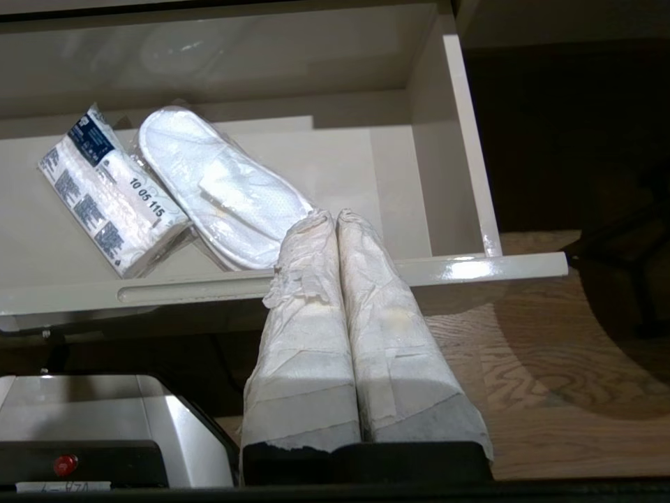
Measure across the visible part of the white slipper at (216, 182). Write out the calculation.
Real span ≈ 9.7 cm
Edges: (190, 218), (241, 150)
Span in pixels = √((241 - 190)² + (218 - 150)²) = 85 px
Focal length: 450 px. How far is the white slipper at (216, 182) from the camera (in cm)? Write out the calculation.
Distance from the camera = focal length × real span / span in pixels = 450 × 9.7 / 85 = 51.4 cm
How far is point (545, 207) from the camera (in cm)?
96.8
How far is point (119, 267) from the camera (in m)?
0.528
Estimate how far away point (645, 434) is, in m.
0.869
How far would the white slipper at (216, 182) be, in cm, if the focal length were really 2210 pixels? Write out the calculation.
Distance from the camera = focal length × real span / span in pixels = 2210 × 9.7 / 85 = 252.2 cm
